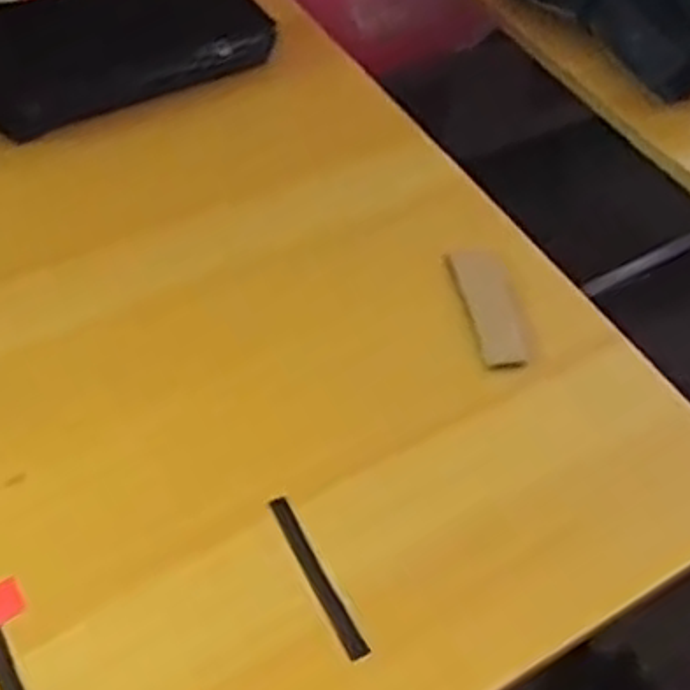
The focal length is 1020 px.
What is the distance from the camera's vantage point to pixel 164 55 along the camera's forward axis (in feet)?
2.26

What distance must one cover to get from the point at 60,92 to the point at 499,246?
0.31 metres

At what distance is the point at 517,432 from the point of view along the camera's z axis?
59.6cm

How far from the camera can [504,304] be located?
0.59 metres

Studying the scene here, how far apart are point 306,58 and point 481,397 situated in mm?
282

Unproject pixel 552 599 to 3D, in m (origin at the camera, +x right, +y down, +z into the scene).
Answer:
(0.121, 0.147, 0.618)

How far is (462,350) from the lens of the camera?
593mm

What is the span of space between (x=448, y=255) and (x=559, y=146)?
59.4 cm

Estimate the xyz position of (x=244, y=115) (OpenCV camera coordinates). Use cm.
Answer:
(-6.9, -15.8, 68.5)

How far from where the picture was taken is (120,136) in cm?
67.5

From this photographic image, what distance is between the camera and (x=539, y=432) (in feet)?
1.94

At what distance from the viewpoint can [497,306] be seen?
1.951ft

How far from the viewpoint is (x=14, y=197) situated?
0.63m

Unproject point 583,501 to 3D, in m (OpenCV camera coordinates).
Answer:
(0.135, 0.087, 0.592)

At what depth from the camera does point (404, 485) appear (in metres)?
0.63

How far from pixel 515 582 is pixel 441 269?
7.44 inches

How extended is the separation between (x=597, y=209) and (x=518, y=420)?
65.8cm

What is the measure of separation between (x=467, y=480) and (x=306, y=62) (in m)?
0.31
